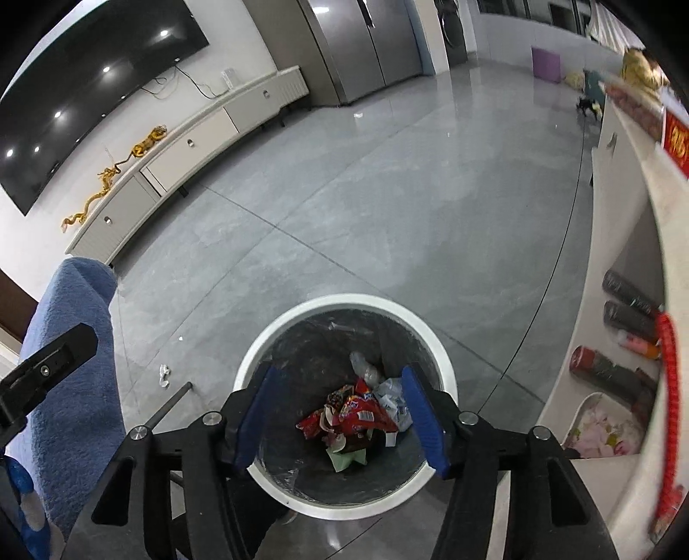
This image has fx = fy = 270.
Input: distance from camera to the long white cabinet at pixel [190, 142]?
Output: It's about 1146 mm away.
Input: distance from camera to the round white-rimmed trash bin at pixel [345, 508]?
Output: It's about 192 mm away.
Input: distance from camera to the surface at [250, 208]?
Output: It's about 1009 mm away.
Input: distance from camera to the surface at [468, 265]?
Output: It's about 589 mm away.
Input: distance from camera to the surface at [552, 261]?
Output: It's about 517 mm away.
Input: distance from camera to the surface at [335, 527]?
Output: It's about 376 mm away.
